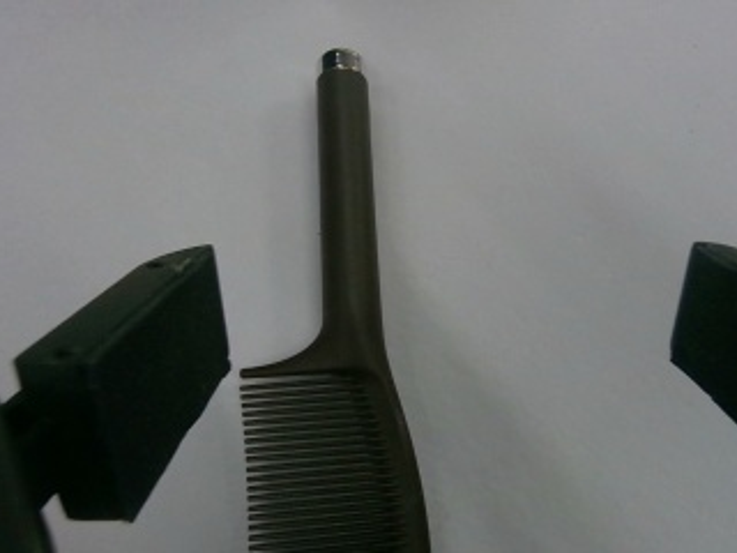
> What's the camera's distance to the spot at pixel (x=70, y=114)? Reply in plain English.
From the viewpoint of this photo, the spot at pixel (x=70, y=114) is 19.3 centimeters away.
> I need to know which of the spot at pixel (x=457, y=213) and the comb @ (x=346, y=381) is farther from the camera. Reply in plain English.
In this photo, of the spot at pixel (x=457, y=213) and the comb @ (x=346, y=381), the more distant one is the spot at pixel (x=457, y=213).
> For this image, determine the depth of the spot at pixel (x=590, y=192). Reply in plain English.
The z-distance from the camera to the spot at pixel (x=590, y=192) is 18.4 centimeters.
> Where along the depth axis is the spot at pixel (x=535, y=448), counting from the camera? Reply in plain English.
The spot at pixel (x=535, y=448) lies at roughly 15.3 centimeters from the camera.
> Compute the depth of the spot at pixel (x=263, y=339) in camera coordinates. Reply in plain English.
The spot at pixel (x=263, y=339) appears at a camera distance of 16.5 centimeters.
> Of the two, the spot at pixel (x=574, y=485) and the spot at pixel (x=477, y=155), which is closest to the camera? Reply in plain English.
Depth-wise, of the spot at pixel (x=574, y=485) and the spot at pixel (x=477, y=155), the nearer is the spot at pixel (x=574, y=485).
> Give the 3D distance separating the spot at pixel (x=477, y=155) and the comb @ (x=346, y=381). Reply in plain English.
A straight line from the spot at pixel (x=477, y=155) to the comb @ (x=346, y=381) would be 9.9 centimeters long.
